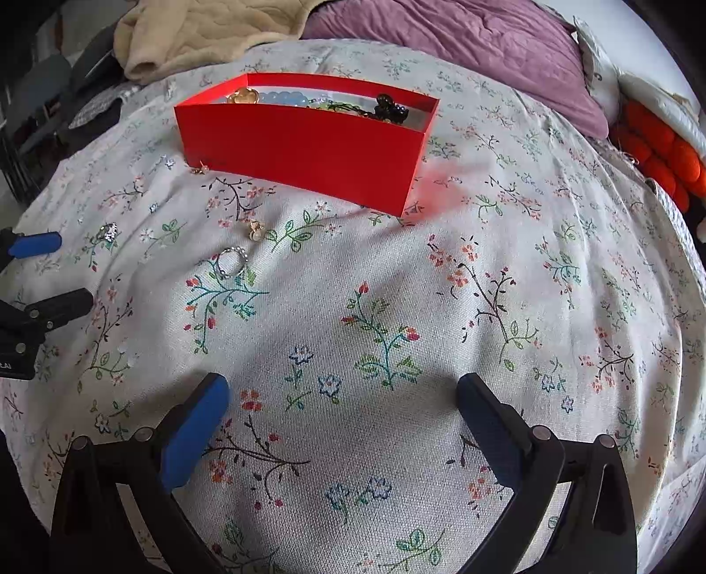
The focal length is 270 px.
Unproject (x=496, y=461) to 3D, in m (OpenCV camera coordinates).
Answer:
(0.048, 0.052, 0.065)

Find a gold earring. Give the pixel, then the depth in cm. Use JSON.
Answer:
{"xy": [255, 230], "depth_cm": 14.3}

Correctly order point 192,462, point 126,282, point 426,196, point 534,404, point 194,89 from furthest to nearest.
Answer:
point 194,89 → point 426,196 → point 126,282 → point 534,404 → point 192,462

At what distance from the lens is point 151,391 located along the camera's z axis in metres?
0.091

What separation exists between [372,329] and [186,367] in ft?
0.275

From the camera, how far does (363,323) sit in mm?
120

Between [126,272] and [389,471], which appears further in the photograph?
[126,272]

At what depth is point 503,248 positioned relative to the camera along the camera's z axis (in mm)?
143

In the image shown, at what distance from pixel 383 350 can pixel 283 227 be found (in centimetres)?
8.7

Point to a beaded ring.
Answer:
[232, 262]

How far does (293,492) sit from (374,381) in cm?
5.4

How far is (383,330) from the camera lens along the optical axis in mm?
117

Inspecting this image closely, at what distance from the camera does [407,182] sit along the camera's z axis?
0.135 metres

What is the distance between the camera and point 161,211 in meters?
0.151

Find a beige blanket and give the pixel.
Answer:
(198,31)

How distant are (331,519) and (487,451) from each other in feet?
0.196

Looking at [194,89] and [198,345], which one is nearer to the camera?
[198,345]

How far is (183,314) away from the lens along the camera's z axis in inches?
4.46

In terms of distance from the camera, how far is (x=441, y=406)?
9.8 centimetres

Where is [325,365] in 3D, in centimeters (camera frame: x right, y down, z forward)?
(-0.8, 2.7, 10.9)
